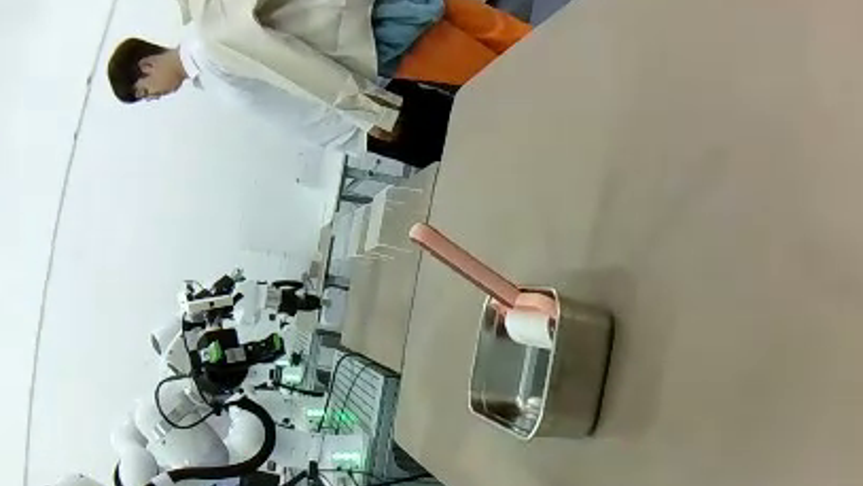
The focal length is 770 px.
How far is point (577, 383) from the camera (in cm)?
60.6
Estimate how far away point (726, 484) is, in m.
0.463
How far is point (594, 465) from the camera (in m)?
0.623
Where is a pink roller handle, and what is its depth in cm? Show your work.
Pixel: (471, 266)
Edges: (412, 227), (518, 301)
Size in the image = √((518 - 412)² + (301 - 227)²) = 129 px
Real size ≈ 11.1 cm
Depth = focal length · real size / size in the image = 770 · 11.1 / 129 = 66.3 cm
